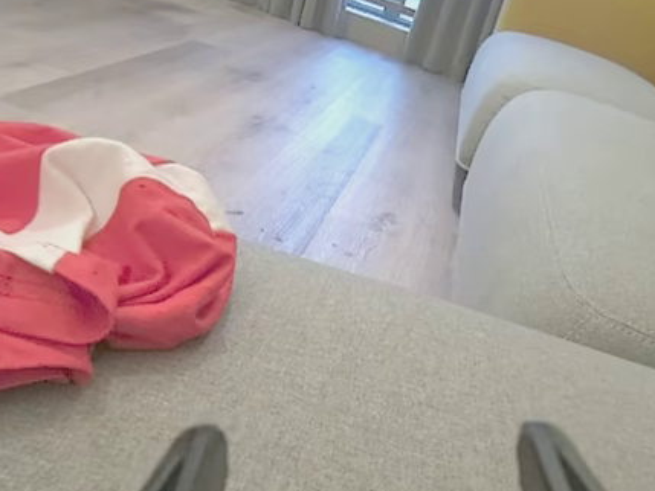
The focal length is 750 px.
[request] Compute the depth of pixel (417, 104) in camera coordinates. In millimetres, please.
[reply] ~2812 mm
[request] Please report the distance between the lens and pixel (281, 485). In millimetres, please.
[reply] ~230 mm
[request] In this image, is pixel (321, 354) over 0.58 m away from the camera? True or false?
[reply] False
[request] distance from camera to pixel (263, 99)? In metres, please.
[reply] ~2.260 m
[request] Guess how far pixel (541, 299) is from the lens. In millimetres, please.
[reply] ~652 mm
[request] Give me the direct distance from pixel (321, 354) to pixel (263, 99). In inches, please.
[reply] ~79.0 in
